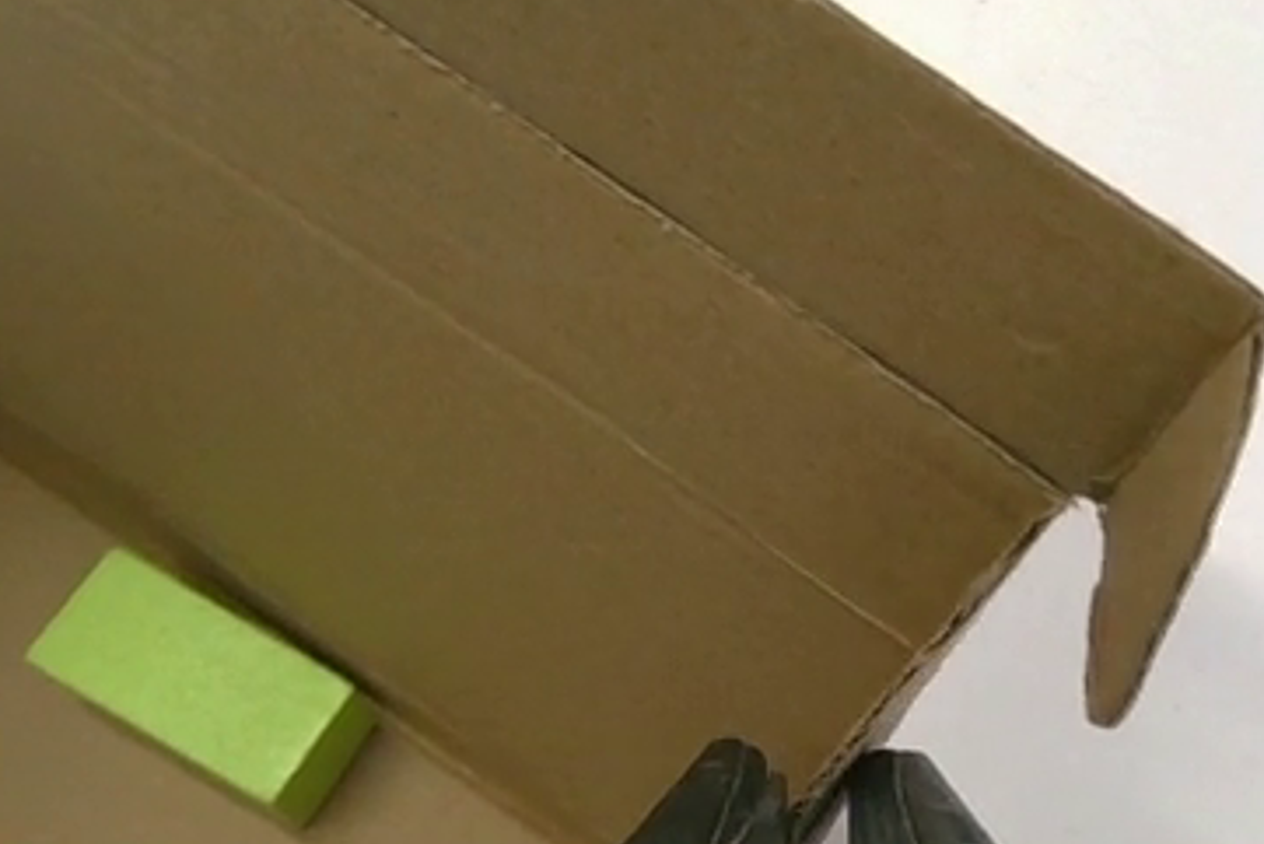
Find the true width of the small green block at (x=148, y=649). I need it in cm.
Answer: I'd say 2.4 cm.
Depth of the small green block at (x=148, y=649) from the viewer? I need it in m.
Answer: 0.234 m.
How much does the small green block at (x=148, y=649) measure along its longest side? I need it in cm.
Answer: I'd guess 5.4 cm.
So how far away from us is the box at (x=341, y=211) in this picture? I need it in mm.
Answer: It's roughly 160 mm from the lens.
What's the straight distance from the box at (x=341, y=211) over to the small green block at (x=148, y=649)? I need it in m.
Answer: I'd say 0.109 m.
